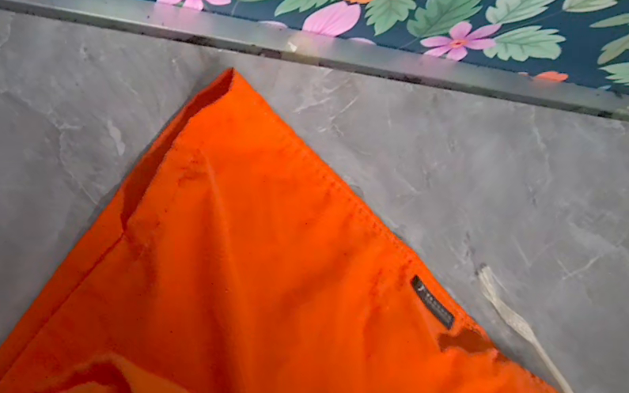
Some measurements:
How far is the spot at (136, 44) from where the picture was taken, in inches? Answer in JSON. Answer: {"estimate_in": 14.1}
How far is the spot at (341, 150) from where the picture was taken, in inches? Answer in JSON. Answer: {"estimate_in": 17.4}
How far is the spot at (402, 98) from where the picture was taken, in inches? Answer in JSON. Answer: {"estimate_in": 19.2}
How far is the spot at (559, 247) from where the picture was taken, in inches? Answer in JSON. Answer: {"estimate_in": 21.4}
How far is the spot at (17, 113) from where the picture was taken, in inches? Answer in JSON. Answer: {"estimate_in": 11.8}
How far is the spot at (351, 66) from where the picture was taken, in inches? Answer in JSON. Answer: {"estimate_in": 19.1}
